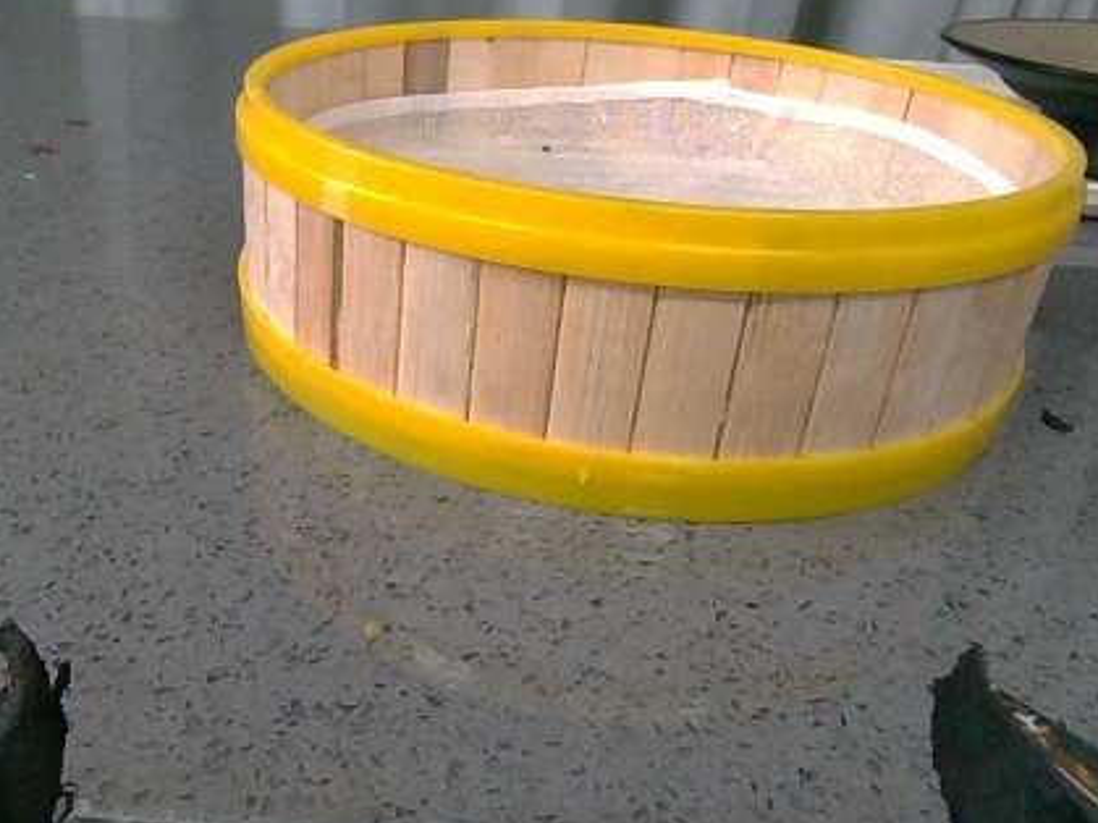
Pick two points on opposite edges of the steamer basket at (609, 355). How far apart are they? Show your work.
Physical size ≈ 18.3 cm
Edges: (248, 232), (1033, 310)
Apparent size = √((1033 − 248)² + (310 − 232)²) = 789 px
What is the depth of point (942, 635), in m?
0.198
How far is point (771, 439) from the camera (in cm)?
21.7
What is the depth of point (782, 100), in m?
0.363
